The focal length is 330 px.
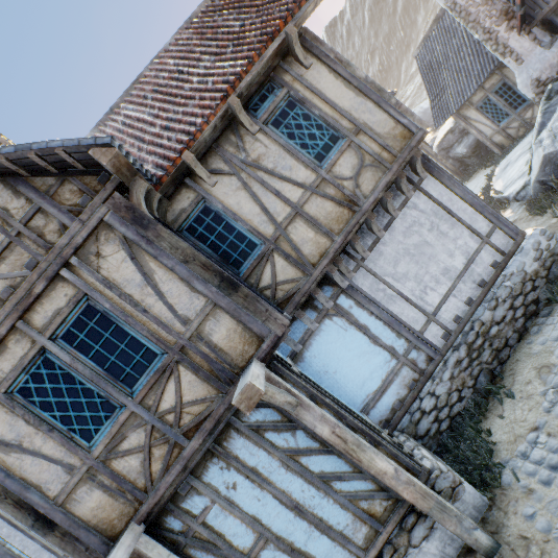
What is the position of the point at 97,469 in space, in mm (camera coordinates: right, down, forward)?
(-2344, 2487, 4344)

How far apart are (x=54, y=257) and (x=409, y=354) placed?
20.0 feet

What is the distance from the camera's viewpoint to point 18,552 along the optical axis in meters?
6.17

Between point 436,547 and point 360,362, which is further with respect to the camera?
point 360,362

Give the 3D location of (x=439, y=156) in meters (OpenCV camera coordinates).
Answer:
(8.82, -6.63, 18.14)

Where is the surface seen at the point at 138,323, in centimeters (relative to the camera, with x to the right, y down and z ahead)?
(-187, 61, 454)

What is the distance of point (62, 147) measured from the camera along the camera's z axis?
4201mm

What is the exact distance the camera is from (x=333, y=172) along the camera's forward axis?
610 centimetres

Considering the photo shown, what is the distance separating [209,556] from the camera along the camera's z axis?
450 cm

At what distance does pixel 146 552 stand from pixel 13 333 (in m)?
3.25

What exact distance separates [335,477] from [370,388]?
2090 millimetres

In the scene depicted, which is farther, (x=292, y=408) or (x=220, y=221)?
(x=220, y=221)

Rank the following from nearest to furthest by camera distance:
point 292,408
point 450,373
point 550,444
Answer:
point 292,408 < point 550,444 < point 450,373

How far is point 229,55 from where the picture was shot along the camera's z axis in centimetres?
651

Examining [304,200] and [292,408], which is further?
[304,200]

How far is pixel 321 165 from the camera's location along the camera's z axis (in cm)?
611

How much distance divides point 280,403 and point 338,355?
2.66m

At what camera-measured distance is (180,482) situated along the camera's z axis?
4.54m

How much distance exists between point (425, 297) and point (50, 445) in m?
6.53

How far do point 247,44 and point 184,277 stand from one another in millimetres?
4567

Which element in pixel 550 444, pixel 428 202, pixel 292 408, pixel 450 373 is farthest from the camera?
pixel 428 202

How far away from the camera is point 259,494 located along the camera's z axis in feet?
15.1

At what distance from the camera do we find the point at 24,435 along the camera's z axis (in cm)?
439
